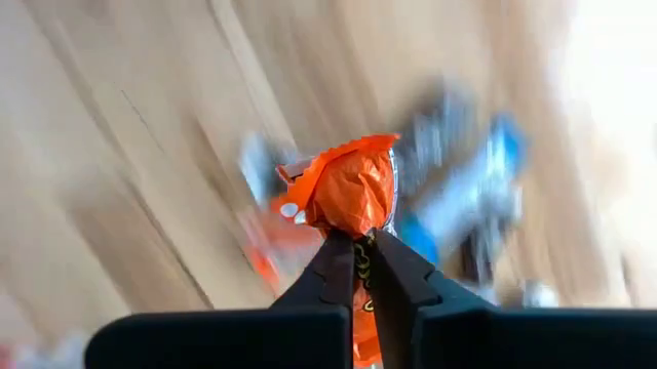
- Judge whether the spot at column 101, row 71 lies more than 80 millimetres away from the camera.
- yes
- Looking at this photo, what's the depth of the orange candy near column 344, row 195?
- Estimated at 93 millimetres.
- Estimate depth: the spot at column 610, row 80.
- That's 219 millimetres.
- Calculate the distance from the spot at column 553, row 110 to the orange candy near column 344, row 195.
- Close to 195 millimetres.
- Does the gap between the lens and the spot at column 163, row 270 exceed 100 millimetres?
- yes
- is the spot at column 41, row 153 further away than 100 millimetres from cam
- yes
